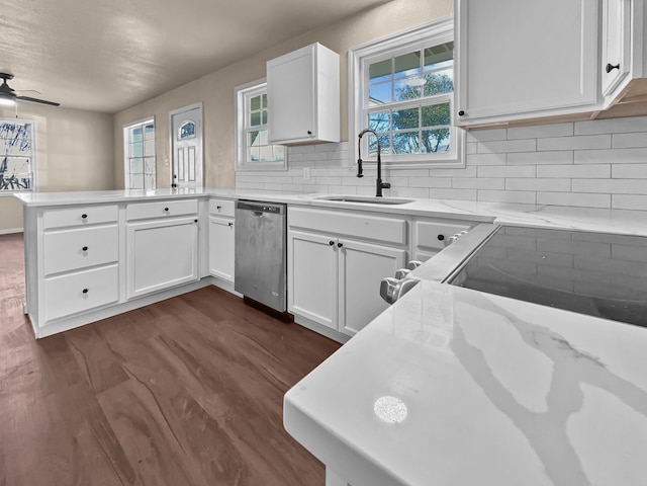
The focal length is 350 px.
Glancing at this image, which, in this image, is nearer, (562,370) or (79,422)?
(562,370)

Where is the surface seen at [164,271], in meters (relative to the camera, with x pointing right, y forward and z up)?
(-1.40, 3.08, -0.25)

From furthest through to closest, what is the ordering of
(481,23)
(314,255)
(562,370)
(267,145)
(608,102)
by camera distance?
(267,145)
(314,255)
(481,23)
(608,102)
(562,370)

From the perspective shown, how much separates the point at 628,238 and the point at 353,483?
1.25m

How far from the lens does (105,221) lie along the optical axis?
263 centimetres

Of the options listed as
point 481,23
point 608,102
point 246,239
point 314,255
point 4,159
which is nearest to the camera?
point 608,102

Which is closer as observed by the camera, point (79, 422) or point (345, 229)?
point (79, 422)

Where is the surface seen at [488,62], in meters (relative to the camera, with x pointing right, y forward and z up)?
(0.86, 1.82, 0.94)

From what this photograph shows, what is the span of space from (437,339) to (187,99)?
17.7 ft

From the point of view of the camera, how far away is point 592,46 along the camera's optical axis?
1548mm

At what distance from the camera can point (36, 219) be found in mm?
2301

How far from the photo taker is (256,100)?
13.2 ft

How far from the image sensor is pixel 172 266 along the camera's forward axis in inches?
124

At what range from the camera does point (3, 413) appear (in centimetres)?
161

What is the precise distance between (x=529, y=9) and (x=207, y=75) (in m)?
3.88

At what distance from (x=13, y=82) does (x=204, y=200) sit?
4092 millimetres

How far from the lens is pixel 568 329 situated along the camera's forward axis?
0.43m

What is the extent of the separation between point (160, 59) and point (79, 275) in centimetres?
280

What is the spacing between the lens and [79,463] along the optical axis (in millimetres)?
1342

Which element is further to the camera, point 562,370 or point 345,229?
point 345,229

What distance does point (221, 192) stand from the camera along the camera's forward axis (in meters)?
3.39

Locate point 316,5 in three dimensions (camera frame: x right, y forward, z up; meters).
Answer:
(-0.05, 2.79, 1.89)

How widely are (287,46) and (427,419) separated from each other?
12.5ft
